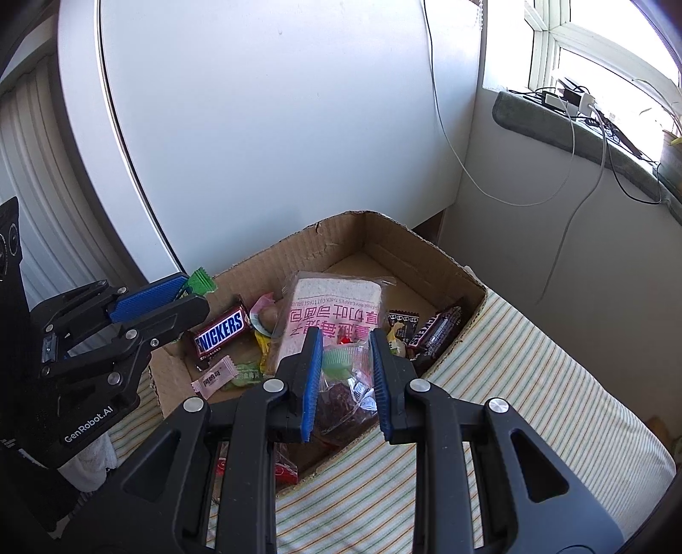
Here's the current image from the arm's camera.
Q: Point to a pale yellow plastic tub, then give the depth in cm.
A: I don't see the pale yellow plastic tub anywhere in the frame.
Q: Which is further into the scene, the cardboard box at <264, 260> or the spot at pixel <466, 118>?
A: The spot at pixel <466, 118>
